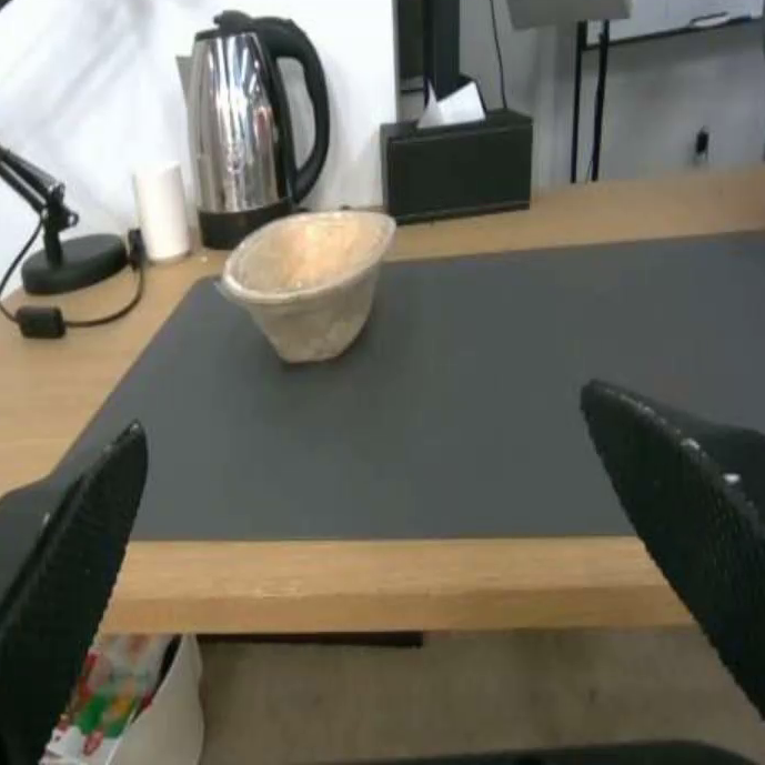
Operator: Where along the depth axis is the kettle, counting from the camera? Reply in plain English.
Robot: Roughly 0.752m.
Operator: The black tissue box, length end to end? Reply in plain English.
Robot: Roughly 0.205m.
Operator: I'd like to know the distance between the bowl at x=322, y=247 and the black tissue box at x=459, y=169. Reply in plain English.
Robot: ~0.295m
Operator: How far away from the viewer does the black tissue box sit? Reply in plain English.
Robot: 0.752m from the camera.
